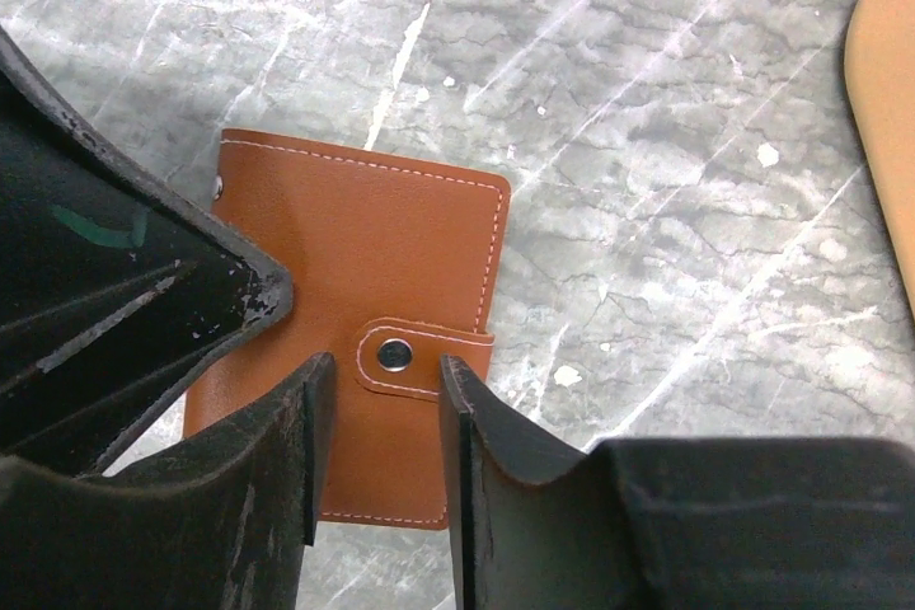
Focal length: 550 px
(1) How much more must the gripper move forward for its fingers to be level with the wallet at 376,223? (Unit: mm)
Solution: 28 mm
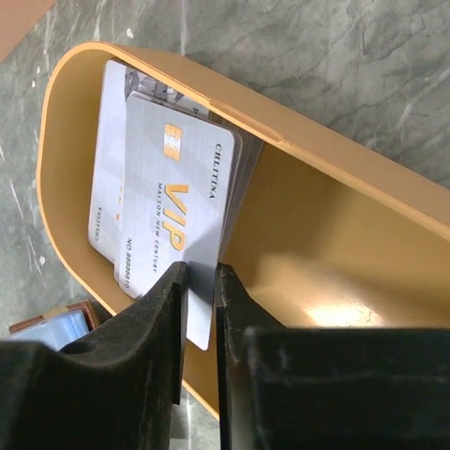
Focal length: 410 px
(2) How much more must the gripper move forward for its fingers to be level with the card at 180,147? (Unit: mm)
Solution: 27 mm
